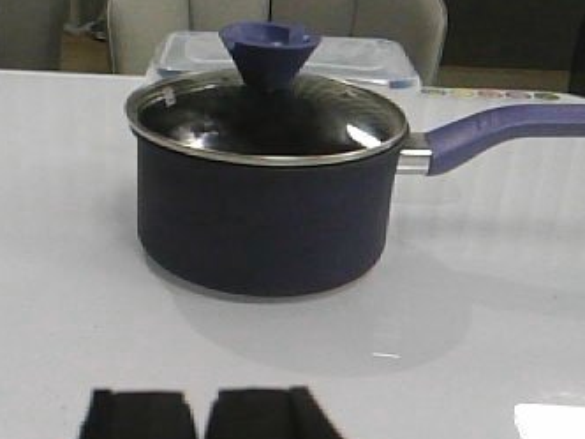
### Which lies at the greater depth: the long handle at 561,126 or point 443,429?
long handle at 561,126

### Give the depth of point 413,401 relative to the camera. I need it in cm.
43.2

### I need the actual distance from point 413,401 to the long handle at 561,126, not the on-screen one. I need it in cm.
19.8

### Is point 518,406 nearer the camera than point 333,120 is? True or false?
true

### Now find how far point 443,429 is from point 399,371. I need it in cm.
4.6

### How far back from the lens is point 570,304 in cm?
53.3

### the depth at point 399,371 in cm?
45.2

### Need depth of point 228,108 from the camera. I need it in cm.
52.7

